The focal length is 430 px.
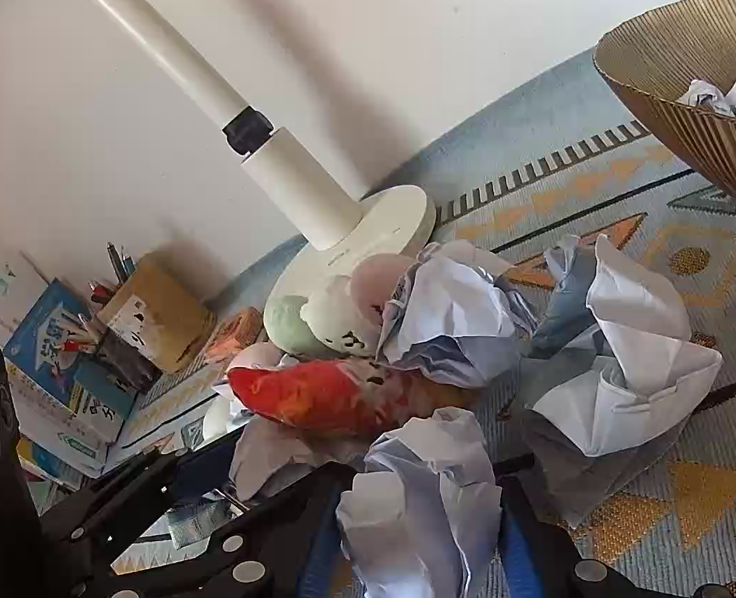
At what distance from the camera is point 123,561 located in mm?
274

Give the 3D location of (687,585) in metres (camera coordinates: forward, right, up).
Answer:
(0.070, 0.083, -0.071)

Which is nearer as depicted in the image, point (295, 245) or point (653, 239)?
point (653, 239)

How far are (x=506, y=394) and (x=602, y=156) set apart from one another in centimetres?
17.6

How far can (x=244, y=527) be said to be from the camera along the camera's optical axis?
105 millimetres

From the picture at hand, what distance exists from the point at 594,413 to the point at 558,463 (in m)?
0.03

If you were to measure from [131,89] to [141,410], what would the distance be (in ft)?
1.26

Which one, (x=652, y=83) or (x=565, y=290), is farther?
(x=652, y=83)

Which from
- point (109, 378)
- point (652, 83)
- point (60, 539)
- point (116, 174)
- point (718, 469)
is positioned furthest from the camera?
point (109, 378)

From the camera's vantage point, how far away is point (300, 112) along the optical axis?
14.29 inches

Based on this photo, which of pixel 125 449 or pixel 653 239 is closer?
pixel 653 239

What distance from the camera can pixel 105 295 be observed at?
17.66 inches

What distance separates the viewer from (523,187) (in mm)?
265

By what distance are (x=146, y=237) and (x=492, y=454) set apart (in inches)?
18.60

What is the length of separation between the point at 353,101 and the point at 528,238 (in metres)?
0.21

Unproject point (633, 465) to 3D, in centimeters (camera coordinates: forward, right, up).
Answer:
(10.2, 7.7, -4.6)

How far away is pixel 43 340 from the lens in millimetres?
469

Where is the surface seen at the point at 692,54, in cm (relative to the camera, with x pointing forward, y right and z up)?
(16.4, 17.1, 15.1)

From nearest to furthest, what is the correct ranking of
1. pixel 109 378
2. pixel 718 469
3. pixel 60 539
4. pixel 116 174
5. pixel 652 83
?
pixel 718 469, pixel 60 539, pixel 652 83, pixel 116 174, pixel 109 378

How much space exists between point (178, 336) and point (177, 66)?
29.0cm

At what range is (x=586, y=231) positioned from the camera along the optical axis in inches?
7.76

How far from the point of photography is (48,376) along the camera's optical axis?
1.495 ft

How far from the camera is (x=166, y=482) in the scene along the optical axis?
16.1cm
